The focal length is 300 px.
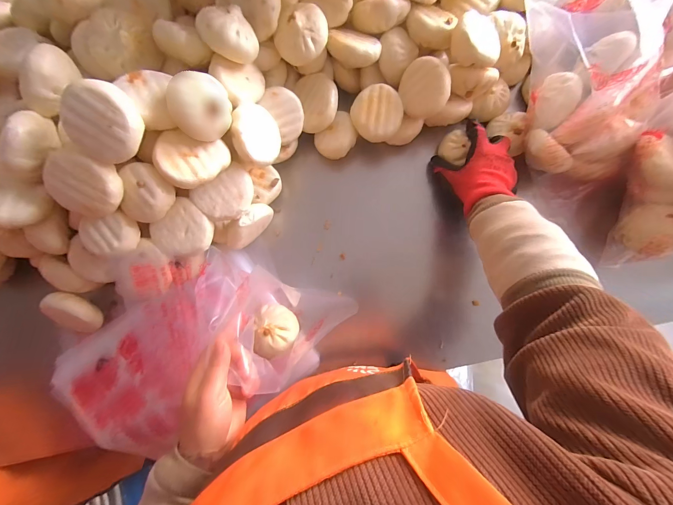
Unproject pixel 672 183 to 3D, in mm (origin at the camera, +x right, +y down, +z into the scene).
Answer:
(437, -90, 395)

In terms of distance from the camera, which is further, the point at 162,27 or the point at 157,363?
the point at 157,363

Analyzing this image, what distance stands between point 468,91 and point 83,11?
532 mm

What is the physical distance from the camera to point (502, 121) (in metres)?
0.492

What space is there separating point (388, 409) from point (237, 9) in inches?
17.87

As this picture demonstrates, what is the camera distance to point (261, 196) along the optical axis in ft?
1.554

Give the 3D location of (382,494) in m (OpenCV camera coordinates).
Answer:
(0.026, 0.136, 0.170)

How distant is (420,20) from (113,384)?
720 millimetres

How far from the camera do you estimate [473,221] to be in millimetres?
394

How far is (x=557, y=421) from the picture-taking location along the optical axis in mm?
200

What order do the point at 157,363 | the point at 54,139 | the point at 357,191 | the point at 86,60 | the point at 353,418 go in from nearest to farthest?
the point at 353,418
the point at 54,139
the point at 86,60
the point at 157,363
the point at 357,191

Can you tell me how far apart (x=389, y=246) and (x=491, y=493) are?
18.73 inches

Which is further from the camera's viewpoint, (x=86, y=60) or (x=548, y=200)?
(x=548, y=200)

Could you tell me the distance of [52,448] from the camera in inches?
22.13

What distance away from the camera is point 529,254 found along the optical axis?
0.314 meters

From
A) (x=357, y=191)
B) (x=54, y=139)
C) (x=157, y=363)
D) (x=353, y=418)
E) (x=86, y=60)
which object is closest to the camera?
(x=353, y=418)

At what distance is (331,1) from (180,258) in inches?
16.31

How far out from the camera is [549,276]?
11.50 inches

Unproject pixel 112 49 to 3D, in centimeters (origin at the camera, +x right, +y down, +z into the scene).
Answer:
(-27.5, -24.9, 37.2)

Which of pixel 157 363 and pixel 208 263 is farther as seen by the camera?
pixel 157 363

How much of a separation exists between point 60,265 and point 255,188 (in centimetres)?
29.7

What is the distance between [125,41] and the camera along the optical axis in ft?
1.212

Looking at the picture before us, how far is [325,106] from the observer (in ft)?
1.505
